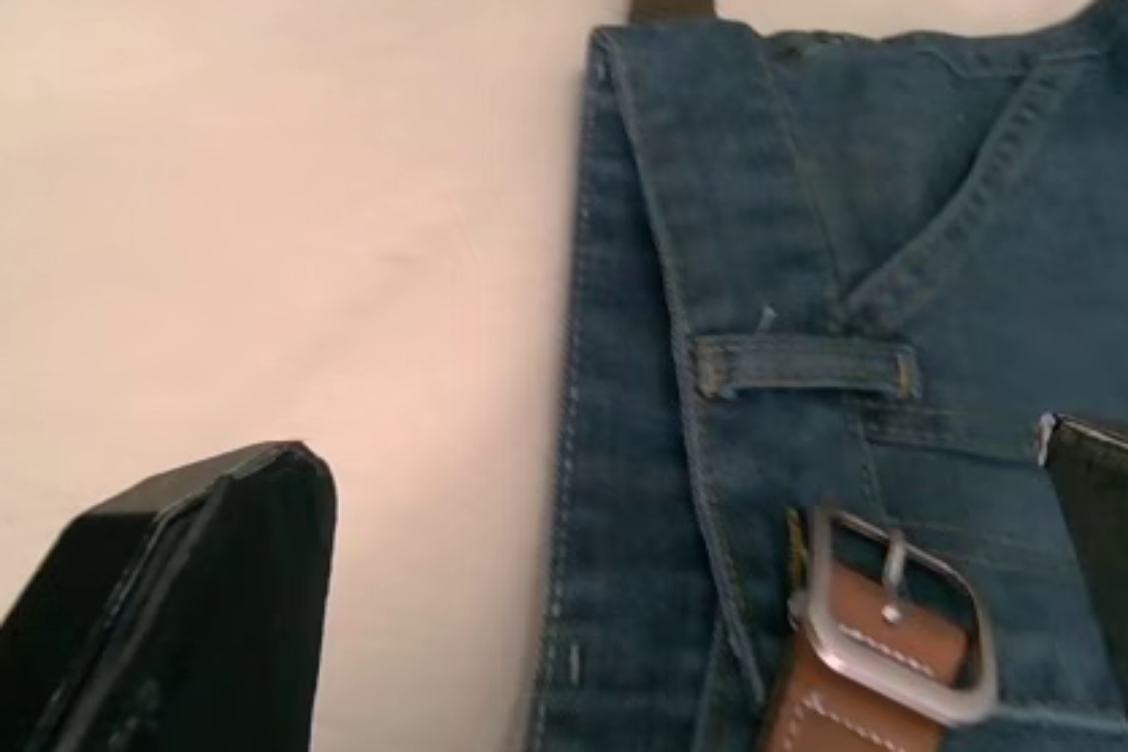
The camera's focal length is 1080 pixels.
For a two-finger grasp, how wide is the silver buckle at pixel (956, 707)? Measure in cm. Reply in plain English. I'd say 4.1 cm.
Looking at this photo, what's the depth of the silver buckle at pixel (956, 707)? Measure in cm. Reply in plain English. Roughly 20.3 cm.
